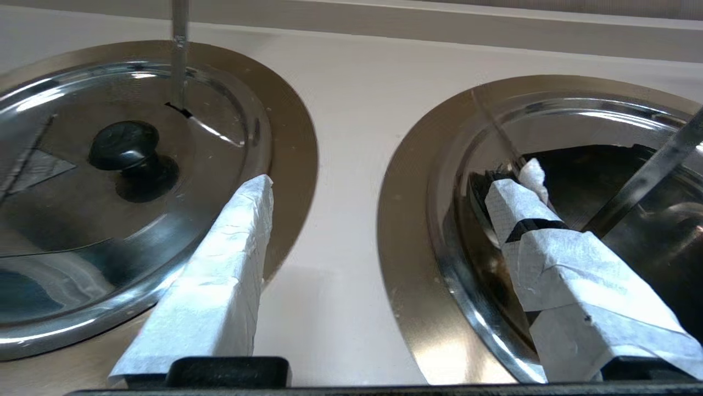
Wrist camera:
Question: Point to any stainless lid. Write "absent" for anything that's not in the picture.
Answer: (570,124)

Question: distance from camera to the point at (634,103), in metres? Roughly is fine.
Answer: approx. 0.27 m

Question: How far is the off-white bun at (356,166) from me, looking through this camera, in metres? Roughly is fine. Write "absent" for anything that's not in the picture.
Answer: absent

